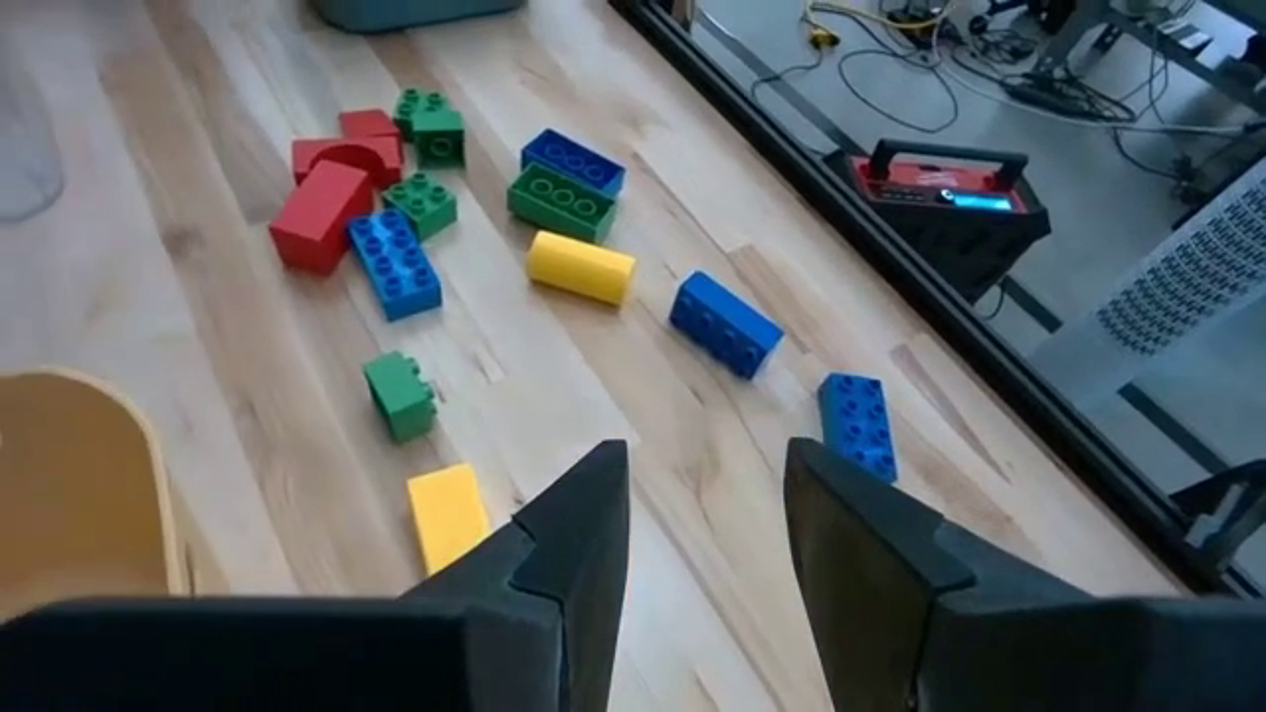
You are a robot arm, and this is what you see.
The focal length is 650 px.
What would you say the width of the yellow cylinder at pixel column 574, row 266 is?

2.9cm.

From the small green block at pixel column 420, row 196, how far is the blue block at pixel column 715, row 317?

19.5cm.

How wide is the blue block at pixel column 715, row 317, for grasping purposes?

3.5cm.

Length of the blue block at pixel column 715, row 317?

6.2cm.

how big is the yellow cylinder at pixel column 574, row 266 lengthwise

6.2cm.

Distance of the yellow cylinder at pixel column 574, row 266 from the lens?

38.0cm.

